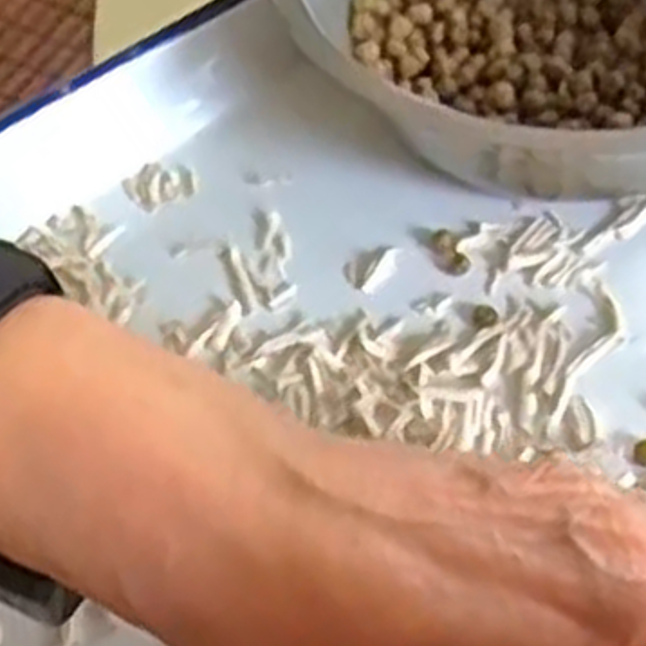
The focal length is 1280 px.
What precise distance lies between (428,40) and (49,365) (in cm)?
23.0

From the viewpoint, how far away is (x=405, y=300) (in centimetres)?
37.1

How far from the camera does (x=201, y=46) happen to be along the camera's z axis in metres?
0.414

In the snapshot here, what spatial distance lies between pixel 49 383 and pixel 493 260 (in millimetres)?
183

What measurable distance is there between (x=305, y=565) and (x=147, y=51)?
0.231 metres

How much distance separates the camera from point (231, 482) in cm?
22.5

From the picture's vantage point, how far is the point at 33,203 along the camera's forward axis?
402 mm

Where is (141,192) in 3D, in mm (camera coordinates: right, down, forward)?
(-58, -41, 410)

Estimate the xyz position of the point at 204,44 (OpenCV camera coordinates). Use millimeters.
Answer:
(-38, -88, 414)

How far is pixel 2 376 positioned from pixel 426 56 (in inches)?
9.12

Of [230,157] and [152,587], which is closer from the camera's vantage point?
[152,587]

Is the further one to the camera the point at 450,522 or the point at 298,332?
the point at 298,332

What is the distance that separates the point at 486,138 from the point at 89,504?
0.179 m

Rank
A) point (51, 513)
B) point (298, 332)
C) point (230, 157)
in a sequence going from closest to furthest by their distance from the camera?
point (51, 513), point (298, 332), point (230, 157)

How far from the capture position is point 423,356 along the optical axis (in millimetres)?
357

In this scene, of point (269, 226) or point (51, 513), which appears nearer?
point (51, 513)

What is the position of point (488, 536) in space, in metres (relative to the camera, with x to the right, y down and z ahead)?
(0.030, 0.039, 0.232)

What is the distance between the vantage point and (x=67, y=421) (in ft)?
0.732

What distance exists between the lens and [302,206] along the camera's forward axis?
398mm

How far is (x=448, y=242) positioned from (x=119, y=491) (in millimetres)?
185

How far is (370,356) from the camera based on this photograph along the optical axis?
1.175 ft

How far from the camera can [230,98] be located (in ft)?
1.390

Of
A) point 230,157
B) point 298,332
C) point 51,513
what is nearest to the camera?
point 51,513
